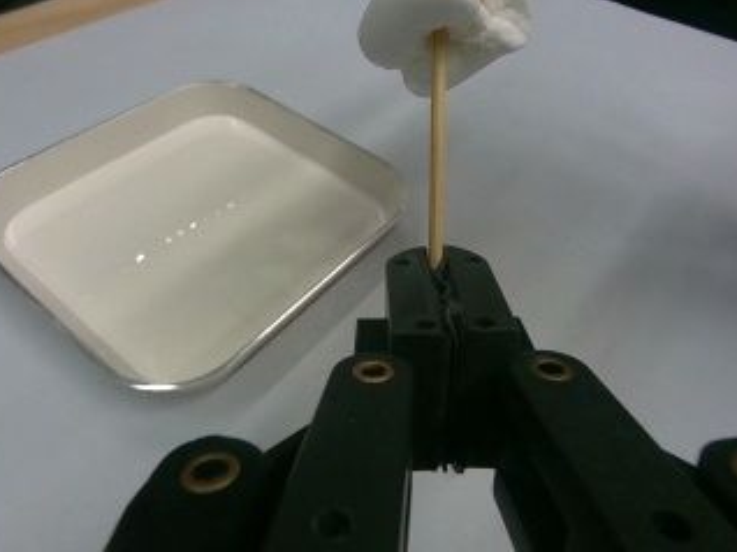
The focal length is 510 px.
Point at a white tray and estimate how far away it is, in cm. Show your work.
Position in the image: (174, 226)
Opposite edges: (61, 321), (288, 112)
Span in pixels = sqrt((288 - 61)^2 + (321 - 112)^2) = 309 px
Real span ≈ 14.9 cm
Distance = focal length * real span / span in pixels = 510 * 14.9 / 309 = 24.6 cm
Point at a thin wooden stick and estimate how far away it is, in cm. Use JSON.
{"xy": [441, 35], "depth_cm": 12.7}
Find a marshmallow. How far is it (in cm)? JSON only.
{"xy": [485, 22], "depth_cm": 12.1}
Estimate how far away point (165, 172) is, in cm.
25.5
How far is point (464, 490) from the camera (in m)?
0.170
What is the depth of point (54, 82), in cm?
30.1
